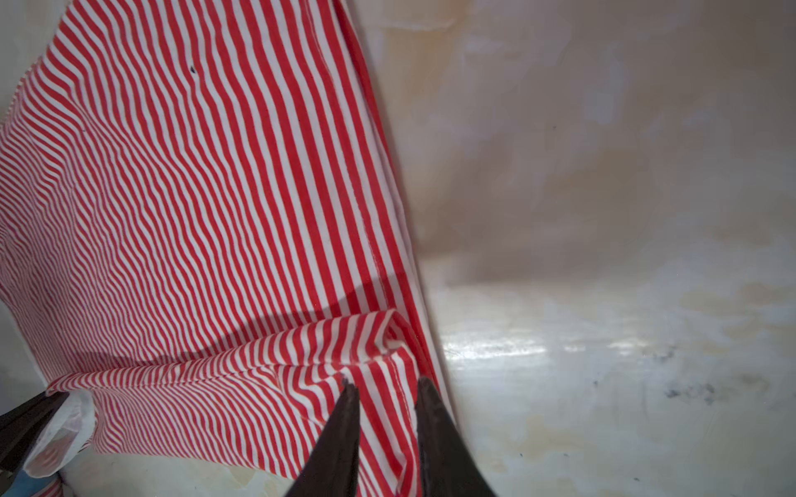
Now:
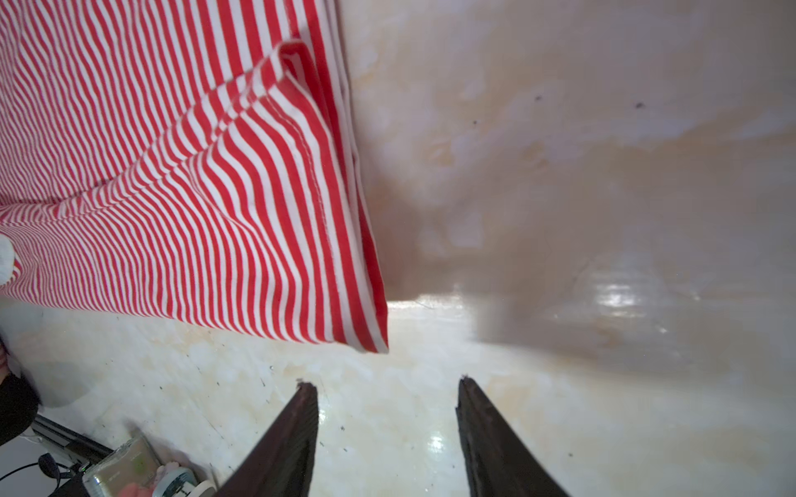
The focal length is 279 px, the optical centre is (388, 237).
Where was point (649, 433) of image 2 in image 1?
out of view
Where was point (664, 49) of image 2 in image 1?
[649, 456]
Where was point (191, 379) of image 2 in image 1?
out of view
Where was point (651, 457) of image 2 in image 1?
out of view
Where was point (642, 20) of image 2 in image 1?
[631, 437]
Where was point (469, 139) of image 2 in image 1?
[518, 462]
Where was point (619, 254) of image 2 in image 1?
out of view
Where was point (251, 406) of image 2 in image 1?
out of view
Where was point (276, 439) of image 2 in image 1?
on the gripper
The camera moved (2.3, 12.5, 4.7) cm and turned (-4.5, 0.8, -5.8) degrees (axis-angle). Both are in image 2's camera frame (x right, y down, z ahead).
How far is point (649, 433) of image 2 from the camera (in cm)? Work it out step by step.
Match in image 1: out of view, so can't triangulate
Depth: about 9.6 cm
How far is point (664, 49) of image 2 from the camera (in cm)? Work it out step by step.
Match in image 1: (649, 456)
Lens distortion: small, but non-square pixels can throw off triangulation
Depth: about 6.9 cm
